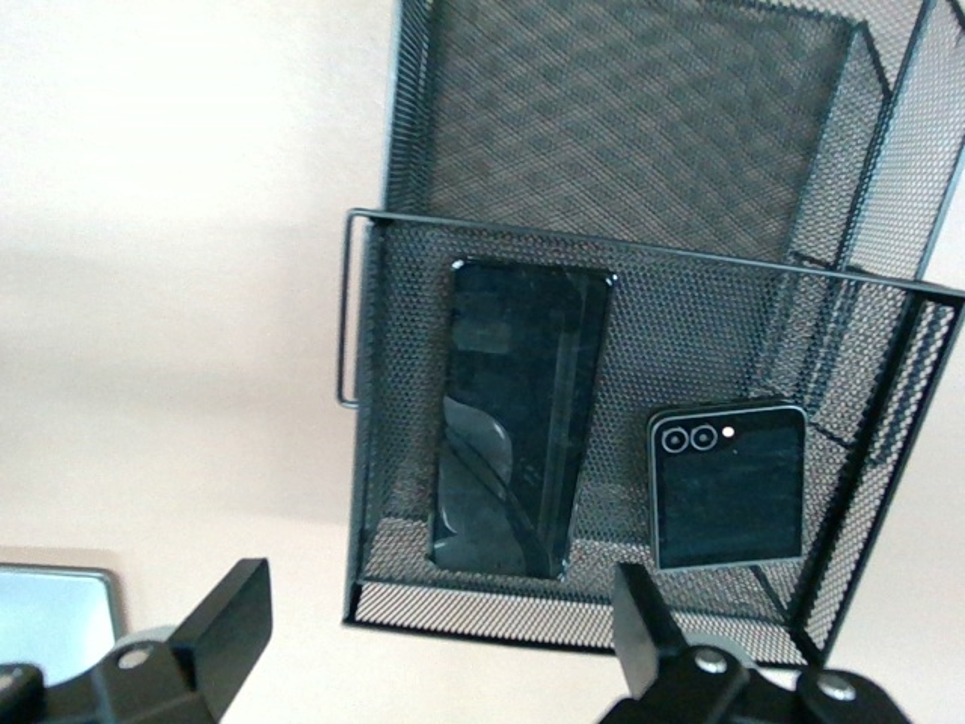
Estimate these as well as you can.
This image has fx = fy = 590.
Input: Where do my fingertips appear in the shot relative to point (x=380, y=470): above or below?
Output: below
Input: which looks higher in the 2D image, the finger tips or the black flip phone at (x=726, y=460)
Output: the black flip phone at (x=726, y=460)
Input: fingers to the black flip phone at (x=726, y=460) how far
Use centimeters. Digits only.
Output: 16.1
